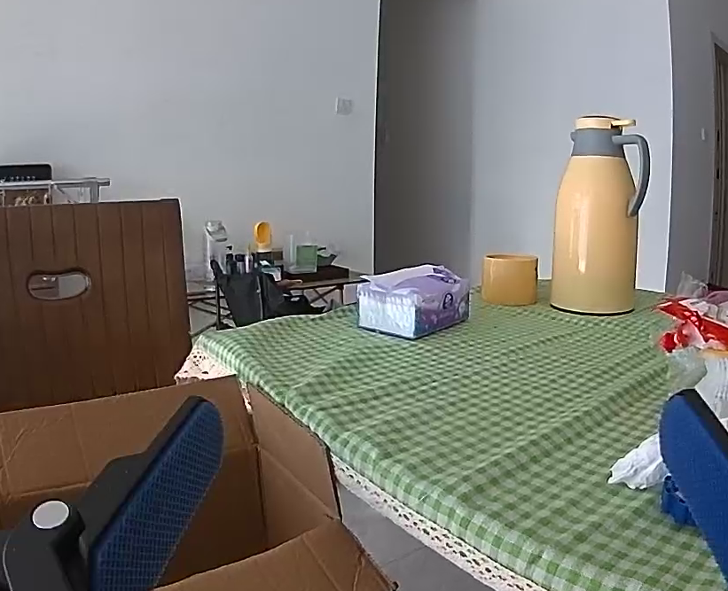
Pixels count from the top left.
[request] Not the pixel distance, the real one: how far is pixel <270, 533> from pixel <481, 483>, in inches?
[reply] 13.8
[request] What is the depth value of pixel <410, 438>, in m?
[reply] 0.414
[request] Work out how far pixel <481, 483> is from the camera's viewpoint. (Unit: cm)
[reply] 33.9
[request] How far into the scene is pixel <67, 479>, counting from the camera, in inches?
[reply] 17.8
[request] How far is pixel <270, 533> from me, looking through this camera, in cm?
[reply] 59.0
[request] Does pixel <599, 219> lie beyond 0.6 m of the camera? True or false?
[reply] true
